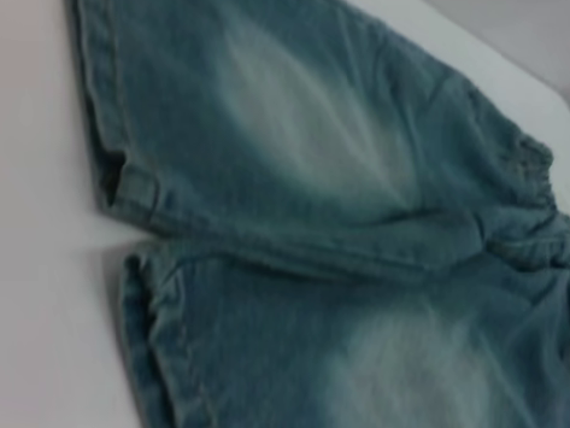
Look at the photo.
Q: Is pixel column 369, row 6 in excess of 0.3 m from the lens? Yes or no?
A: yes
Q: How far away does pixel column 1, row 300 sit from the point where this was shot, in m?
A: Roughly 0.216 m.
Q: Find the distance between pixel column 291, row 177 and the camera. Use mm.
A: It's 360 mm away.
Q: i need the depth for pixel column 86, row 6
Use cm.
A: About 29.8 cm.
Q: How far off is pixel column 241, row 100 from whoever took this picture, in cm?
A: 35.6 cm, roughly.
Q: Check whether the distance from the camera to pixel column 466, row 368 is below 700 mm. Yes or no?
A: yes
